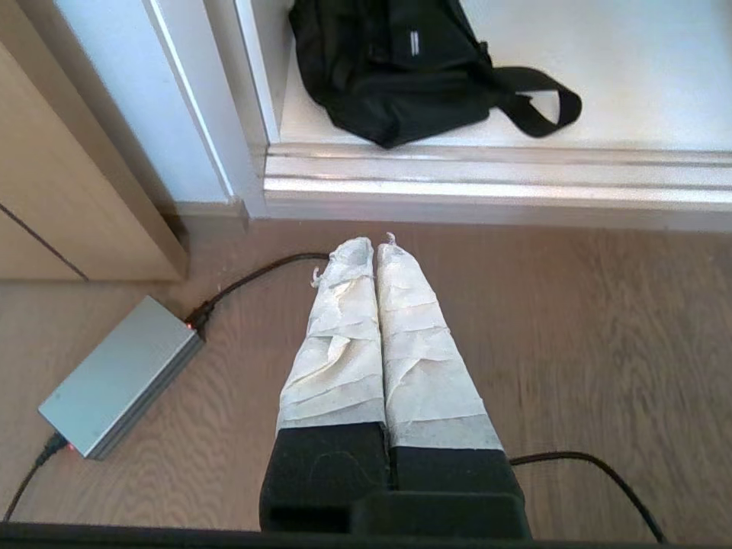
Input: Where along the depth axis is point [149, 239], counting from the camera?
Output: 24.7 inches
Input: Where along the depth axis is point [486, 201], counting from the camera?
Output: 31.0 inches
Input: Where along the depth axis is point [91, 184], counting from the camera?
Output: 20.0 inches
